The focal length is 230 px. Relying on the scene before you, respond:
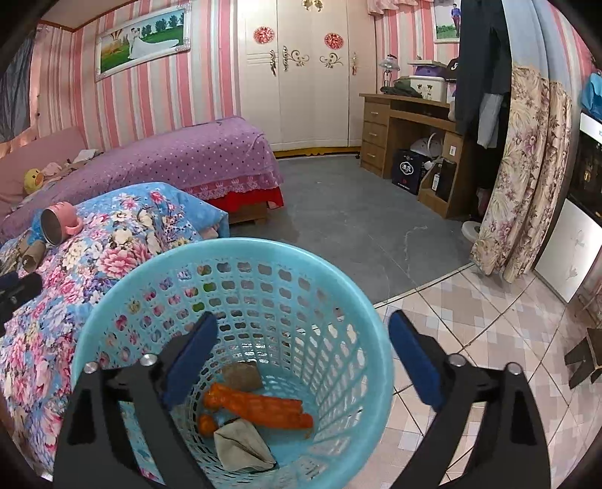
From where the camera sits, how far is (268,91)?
1910 millimetres

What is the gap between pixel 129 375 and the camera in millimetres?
53

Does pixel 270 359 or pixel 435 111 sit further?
pixel 435 111

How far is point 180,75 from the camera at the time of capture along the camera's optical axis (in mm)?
1902

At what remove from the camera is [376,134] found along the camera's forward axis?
5.774 ft

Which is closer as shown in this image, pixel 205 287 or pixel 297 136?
pixel 205 287

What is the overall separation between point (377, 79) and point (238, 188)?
236.4 cm

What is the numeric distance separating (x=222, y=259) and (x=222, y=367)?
0.187 meters

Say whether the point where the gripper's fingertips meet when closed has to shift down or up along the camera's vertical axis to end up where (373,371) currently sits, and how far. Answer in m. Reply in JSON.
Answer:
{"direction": "down", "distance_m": 0.041}

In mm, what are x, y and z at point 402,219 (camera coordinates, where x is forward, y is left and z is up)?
(1278, -593, 163)

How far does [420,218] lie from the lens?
4.226 feet

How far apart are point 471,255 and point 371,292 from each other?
1.733 ft

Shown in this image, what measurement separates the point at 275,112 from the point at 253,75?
18.49 inches

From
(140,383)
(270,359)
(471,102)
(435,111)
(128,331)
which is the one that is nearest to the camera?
(140,383)

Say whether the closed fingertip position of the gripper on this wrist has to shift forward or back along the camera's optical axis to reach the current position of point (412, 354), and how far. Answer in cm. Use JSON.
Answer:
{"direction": "back", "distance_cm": 5.3}

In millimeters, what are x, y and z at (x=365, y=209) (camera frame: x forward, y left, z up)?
(1375, -394, 229)

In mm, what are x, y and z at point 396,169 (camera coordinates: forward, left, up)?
(1707, -768, 632)

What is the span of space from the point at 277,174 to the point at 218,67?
2.241 meters

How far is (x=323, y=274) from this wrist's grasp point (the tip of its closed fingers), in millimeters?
68

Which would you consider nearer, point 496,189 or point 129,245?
point 129,245

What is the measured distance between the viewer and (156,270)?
0.205m

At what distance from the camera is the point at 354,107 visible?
7.377ft

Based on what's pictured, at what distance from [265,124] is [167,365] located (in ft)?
7.970

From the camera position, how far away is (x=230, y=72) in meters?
2.106

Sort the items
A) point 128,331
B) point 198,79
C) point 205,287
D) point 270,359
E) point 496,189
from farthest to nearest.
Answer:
point 198,79 → point 496,189 → point 270,359 → point 205,287 → point 128,331

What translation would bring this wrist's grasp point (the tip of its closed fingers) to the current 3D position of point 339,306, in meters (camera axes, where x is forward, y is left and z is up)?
(0.054, -0.030, -0.012)

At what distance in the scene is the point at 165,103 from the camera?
2.034m
